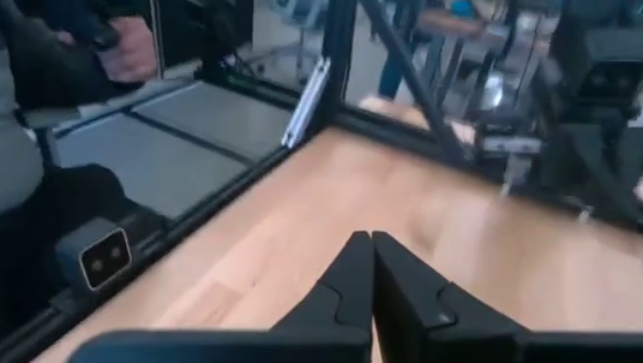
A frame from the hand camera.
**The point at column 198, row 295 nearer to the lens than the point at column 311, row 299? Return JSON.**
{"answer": false}

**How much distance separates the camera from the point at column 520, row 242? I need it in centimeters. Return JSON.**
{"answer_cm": 47.2}

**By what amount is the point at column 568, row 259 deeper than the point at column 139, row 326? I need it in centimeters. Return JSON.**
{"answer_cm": 15.3}

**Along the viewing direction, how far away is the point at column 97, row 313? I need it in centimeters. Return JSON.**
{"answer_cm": 31.1}

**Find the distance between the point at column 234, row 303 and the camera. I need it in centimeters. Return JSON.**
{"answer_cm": 33.6}

